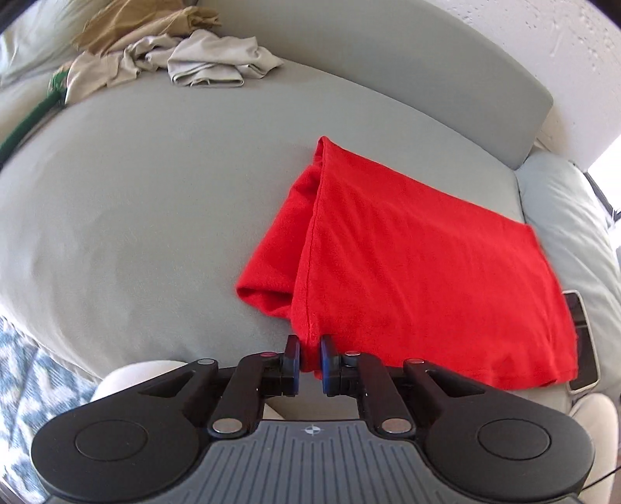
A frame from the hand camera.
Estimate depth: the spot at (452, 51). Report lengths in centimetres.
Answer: 43.0 centimetres
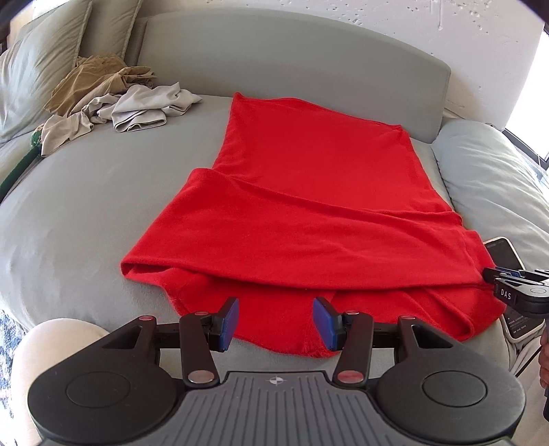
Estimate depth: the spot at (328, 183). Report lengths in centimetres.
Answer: 34.5 centimetres
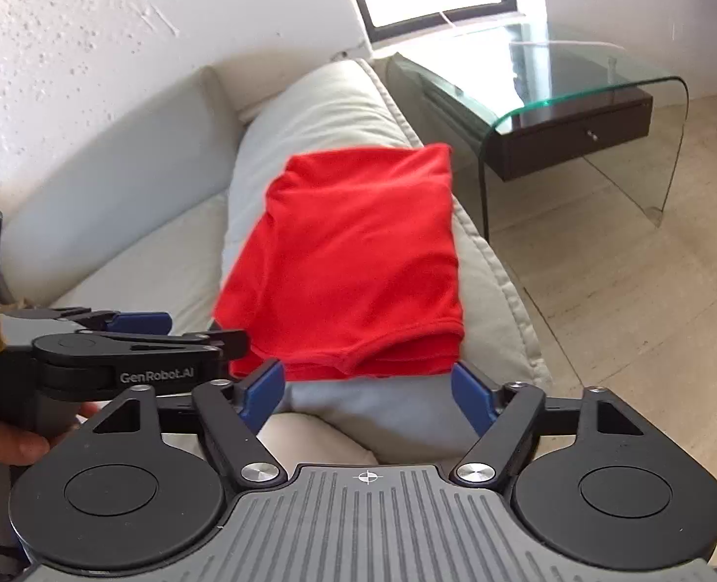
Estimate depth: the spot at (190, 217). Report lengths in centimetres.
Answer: 67.5 centimetres
